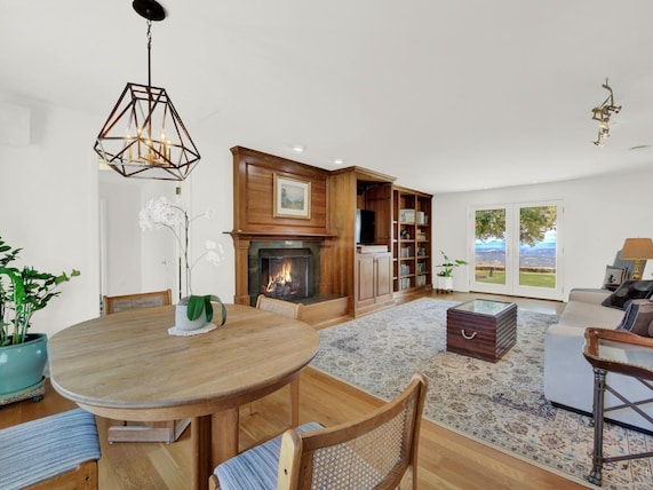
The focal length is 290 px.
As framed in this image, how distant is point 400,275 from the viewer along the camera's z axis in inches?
255

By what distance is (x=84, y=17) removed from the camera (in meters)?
1.45

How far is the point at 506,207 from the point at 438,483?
618cm

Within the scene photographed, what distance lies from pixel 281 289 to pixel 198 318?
2865 millimetres

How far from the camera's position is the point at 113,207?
4.41 metres

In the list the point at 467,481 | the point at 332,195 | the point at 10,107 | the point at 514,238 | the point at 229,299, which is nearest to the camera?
the point at 467,481

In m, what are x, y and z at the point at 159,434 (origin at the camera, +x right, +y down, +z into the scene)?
(-1.00, 1.13, 1.71)

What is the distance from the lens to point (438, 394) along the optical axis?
2.29 metres

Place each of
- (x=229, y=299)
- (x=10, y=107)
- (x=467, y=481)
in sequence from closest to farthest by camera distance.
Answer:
(x=467, y=481) → (x=10, y=107) → (x=229, y=299)

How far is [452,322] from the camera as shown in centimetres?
310

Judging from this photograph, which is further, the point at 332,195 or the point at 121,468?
the point at 332,195

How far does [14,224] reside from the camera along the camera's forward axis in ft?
7.48

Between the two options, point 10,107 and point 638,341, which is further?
point 10,107

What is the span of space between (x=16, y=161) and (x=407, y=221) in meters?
6.12

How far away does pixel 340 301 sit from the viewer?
14.6ft

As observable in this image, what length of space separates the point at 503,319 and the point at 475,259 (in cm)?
409

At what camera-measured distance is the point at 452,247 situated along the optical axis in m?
7.06

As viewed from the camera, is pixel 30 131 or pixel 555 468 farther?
pixel 30 131

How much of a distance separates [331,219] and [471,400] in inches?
124

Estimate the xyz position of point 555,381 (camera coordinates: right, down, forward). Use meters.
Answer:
(1.62, 0.97, 2.10)

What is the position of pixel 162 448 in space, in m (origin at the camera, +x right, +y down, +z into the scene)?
(-0.96, 1.18, 1.67)

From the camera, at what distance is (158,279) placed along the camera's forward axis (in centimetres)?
404

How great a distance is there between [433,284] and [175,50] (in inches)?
274
